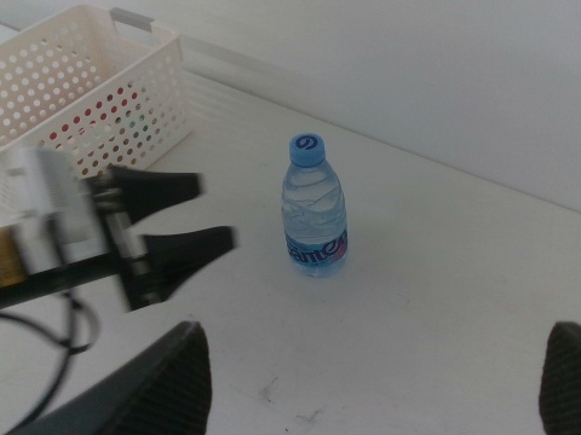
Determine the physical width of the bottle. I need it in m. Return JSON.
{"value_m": 0.060}
